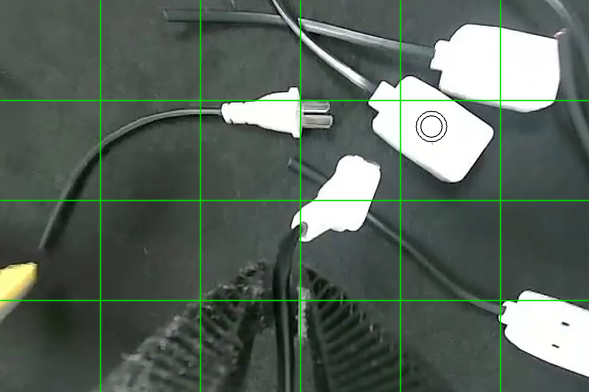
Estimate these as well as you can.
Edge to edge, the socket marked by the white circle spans 3.3 centimeters.
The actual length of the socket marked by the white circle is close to 5.6 centimeters.
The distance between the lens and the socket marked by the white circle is 21.9 centimeters.
